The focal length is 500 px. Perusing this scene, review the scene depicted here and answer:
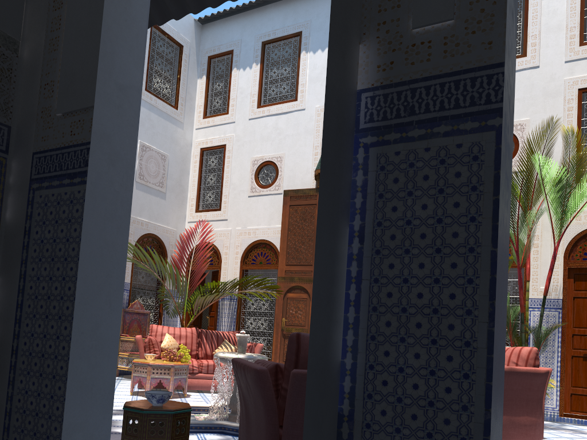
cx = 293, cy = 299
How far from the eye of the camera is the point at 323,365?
960mm

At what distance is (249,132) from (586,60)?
4062mm

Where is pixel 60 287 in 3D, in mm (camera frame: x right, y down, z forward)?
(-691, -34, 1488)

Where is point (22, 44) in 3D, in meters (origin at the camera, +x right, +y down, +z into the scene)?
(-0.93, -0.87, 1.72)

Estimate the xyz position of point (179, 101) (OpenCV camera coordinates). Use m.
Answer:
(-1.64, -2.86, 7.25)

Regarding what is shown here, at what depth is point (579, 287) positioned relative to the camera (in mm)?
4908

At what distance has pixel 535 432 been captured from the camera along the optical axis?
11.9 ft

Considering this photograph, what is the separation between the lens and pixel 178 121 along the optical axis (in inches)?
285

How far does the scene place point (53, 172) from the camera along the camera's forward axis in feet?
5.11

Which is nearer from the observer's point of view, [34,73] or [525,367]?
[34,73]

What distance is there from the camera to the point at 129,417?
2089 millimetres

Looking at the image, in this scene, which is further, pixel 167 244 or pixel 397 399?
pixel 167 244

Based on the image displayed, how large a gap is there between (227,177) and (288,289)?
197 cm

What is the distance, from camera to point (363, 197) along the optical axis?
1042 millimetres

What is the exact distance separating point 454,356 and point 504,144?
38 centimetres

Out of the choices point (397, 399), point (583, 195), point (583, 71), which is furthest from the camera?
point (583, 71)

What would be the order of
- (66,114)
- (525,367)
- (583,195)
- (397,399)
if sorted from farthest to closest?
1. (583,195)
2. (525,367)
3. (66,114)
4. (397,399)

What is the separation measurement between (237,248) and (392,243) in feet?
19.8

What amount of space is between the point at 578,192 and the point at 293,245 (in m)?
3.25

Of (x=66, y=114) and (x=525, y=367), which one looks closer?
(x=66, y=114)

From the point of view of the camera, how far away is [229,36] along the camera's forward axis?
24.1 feet

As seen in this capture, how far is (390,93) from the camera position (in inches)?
40.8

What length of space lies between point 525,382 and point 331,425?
3057 mm
